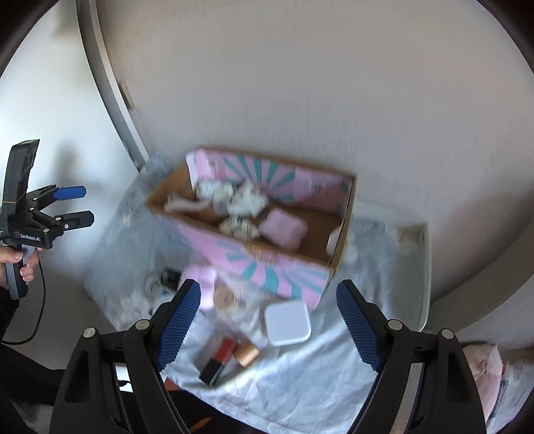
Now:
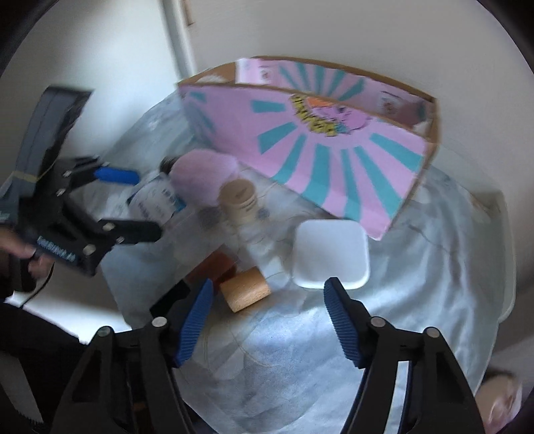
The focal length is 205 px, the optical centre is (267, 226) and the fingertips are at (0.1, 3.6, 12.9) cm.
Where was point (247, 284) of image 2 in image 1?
[246, 350]
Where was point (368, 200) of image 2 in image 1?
[305, 288]
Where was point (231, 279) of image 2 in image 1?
[237, 349]
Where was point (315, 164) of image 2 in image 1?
[266, 273]
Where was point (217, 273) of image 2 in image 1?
[229, 349]
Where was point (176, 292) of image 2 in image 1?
[210, 365]
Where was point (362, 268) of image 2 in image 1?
[306, 328]
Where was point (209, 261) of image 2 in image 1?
[223, 344]
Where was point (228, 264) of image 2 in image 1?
[233, 343]
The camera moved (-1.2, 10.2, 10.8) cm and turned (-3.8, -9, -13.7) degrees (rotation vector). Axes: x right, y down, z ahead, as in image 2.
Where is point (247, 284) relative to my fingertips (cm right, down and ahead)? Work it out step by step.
Match in image 1: (246, 350)
Lens distortion: too large to triangulate
Estimated depth ≈ 13.6 cm
Right of the camera ≈ -1.4 cm
Down from the camera ≈ 4.0 cm
From the fingertips = (right, down, depth) − fingertips = (-1.4, 4.0, 13.6) − (0.1, 3.6, 12.9) = (-1.5, 0.4, 0.7) cm
Between the fingers? maybe
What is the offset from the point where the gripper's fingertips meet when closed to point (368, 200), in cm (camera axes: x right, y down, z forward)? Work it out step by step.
Match in image 1: (305, 288)
Lens distortion: too large to triangulate
Estimated depth ≈ 15.0 cm
Right of the camera ≈ 8.2 cm
Down from the camera ≈ -2.1 cm
From the fingertips = (right, down, depth) − fingertips = (8.2, -2.1, 15.0) − (0.1, 3.6, 12.9) = (8.1, -5.7, 2.1) cm
Between the fingers? no
